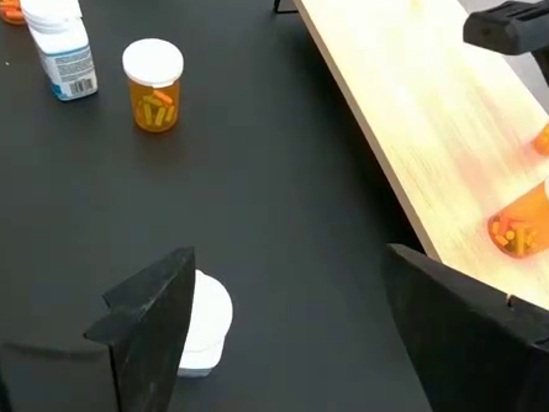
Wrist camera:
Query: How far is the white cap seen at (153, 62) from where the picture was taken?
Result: The white cap seen at (153, 62) sits about 0.304 m away.
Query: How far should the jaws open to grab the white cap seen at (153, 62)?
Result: Around 0.044 m, I'd say.
